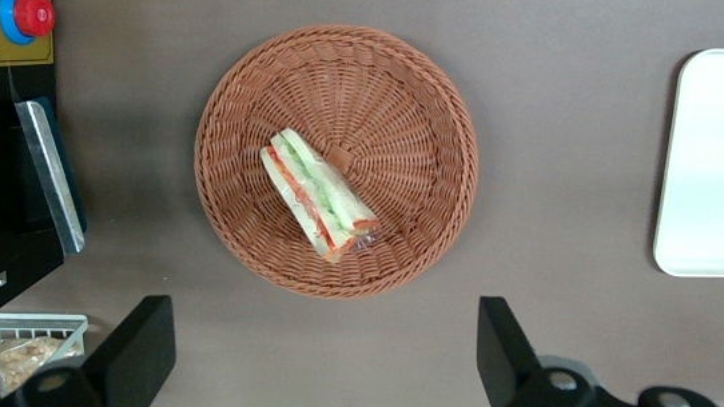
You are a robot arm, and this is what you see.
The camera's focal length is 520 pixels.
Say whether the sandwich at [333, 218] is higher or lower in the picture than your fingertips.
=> higher
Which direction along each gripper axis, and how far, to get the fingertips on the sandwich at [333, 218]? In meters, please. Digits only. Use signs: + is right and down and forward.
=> -0.019, 0.075, 0.315
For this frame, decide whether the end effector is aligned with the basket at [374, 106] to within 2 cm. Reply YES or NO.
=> NO
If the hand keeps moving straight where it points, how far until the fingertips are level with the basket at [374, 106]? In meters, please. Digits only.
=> 0.404
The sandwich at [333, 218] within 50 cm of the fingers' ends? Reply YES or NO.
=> YES
